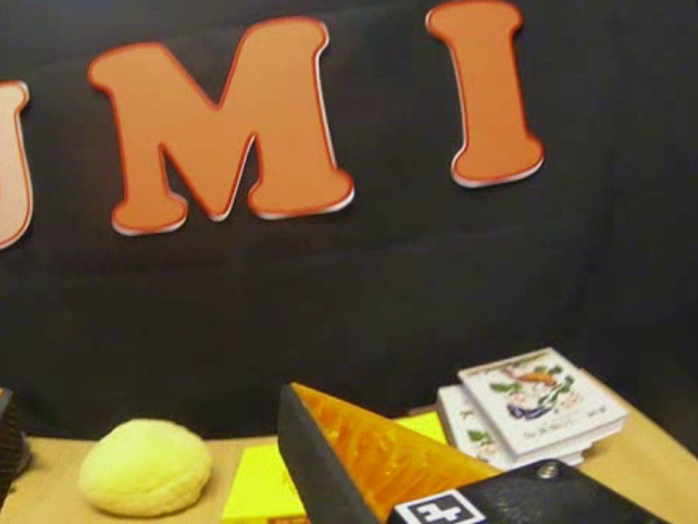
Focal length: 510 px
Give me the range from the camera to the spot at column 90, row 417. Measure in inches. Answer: about 32.7 in
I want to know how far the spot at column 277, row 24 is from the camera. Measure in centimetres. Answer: about 68.9 cm
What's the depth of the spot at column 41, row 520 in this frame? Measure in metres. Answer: about 0.509 m
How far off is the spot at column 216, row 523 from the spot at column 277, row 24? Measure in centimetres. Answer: about 78.3 cm
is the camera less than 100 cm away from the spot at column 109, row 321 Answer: yes
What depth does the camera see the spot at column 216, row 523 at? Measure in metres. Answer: about 0.545 m
